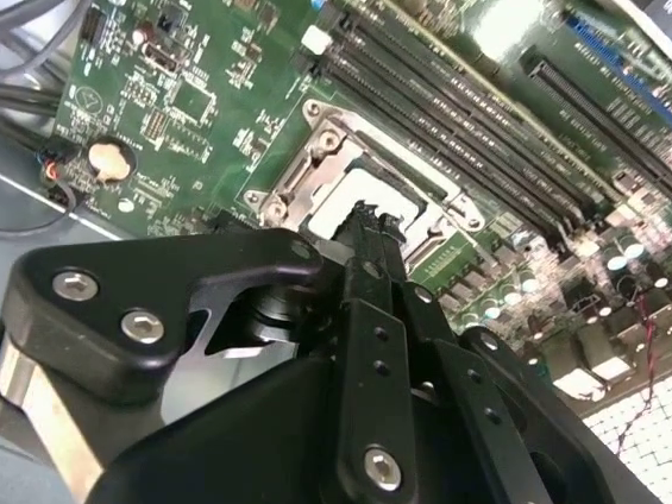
| more distant: the spot at (359,282) or the spot at (592,329) | The spot at (592,329) |
| viewer distance to the spot at (444,325) | 114 mm |
| depth at the spot at (438,396) | 90 mm |
| depth at the spot at (424,256) | 240 mm |
| distance the spot at (592,329) to the spot at (368,422) | 233 mm |
| the spot at (438,396) distance from the spot at (359,282) | 35 mm |
| depth to the spot at (368,422) | 68 mm |
